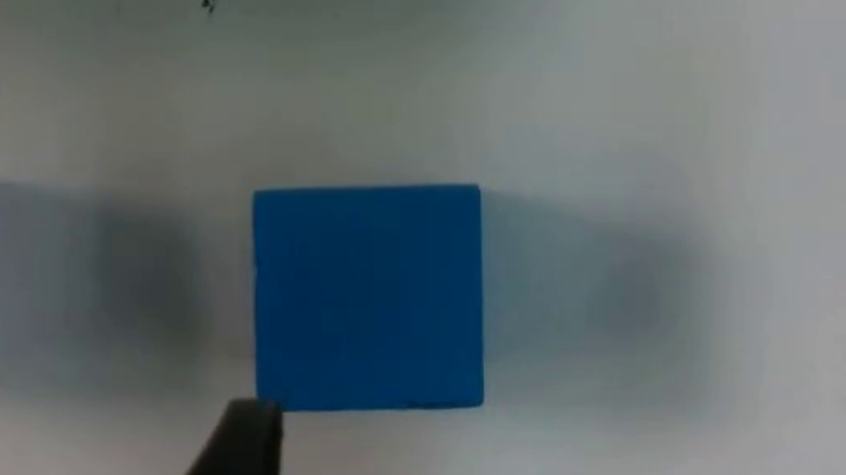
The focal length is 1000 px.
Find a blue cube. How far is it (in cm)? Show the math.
Position in the image: (366, 271)
Edges: (257, 299), (481, 296)
Size in pixels = sqrt((481 - 257)^2 + (299 - 296)^2) = 224 px
True size: about 4.9 cm
Depth = focal length * true size / size in pixels = 1000 * 4.9 / 224 = 21.9 cm
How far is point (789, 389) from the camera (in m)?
0.261
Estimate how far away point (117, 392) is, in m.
0.270
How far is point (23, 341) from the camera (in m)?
0.271
